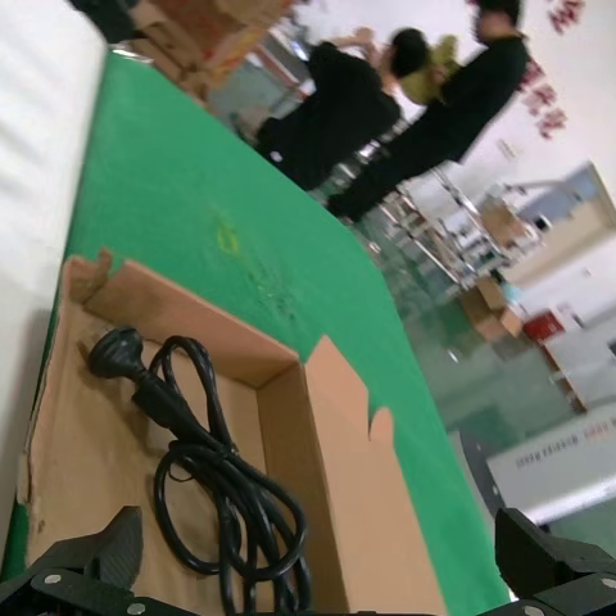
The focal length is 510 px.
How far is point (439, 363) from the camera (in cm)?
368.9
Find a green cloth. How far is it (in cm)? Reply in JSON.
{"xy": [177, 195], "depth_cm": 55.0}
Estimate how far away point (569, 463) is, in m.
2.072
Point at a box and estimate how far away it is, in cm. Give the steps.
Position in the image: (493, 320)
Endpoints: (474, 287), (505, 334)
Size in pixels = sqrt((505 - 474)^2 + (334 - 287)^2) = 56 px
Physical size: about 59.3 cm
Distance from the camera = focal length * physical size / size in pixels = 510 * 59.3 / 56 = 540.1 cm
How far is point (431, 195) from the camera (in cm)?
503.3
